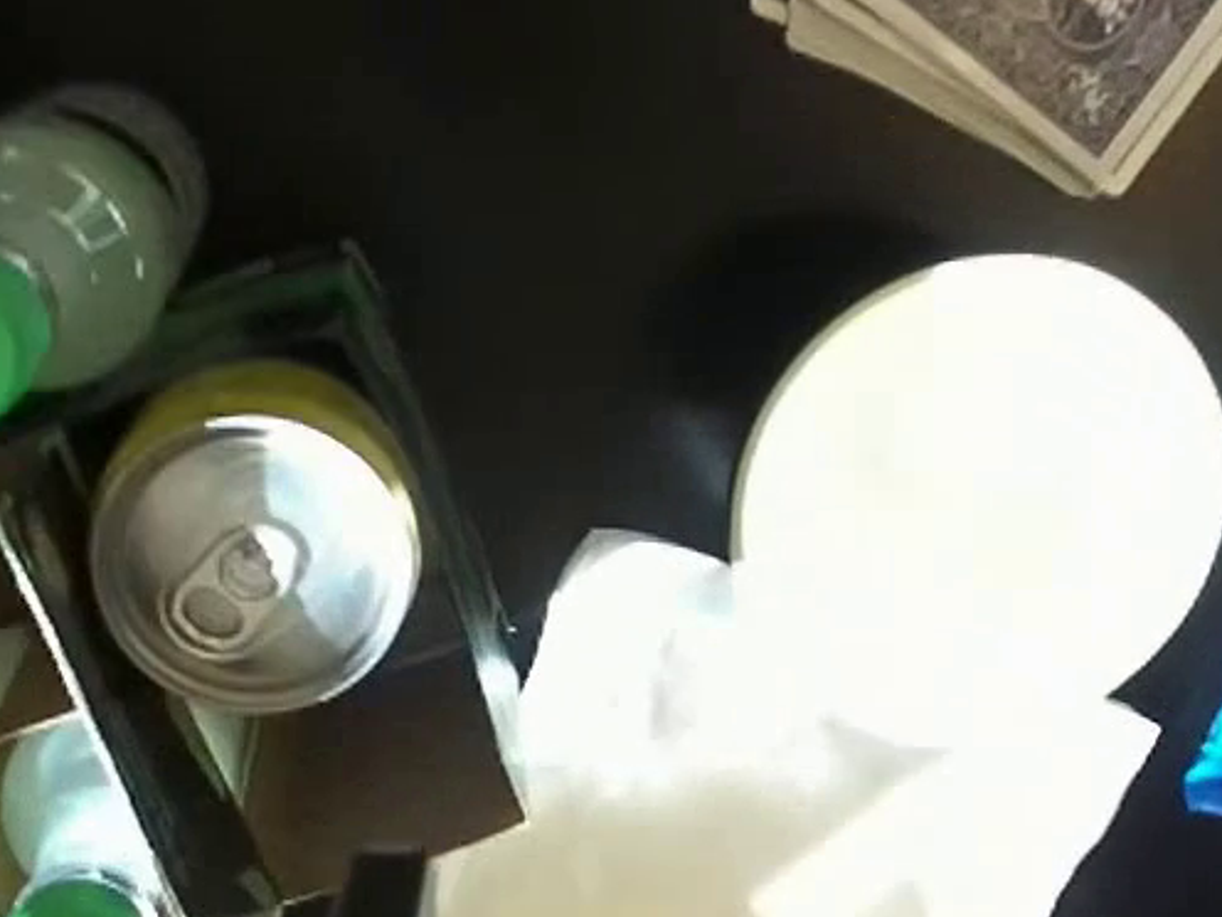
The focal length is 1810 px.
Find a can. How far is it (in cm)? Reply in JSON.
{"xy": [254, 555], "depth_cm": 30.5}
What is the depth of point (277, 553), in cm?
30.6
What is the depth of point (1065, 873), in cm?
50.9
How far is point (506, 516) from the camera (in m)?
0.456
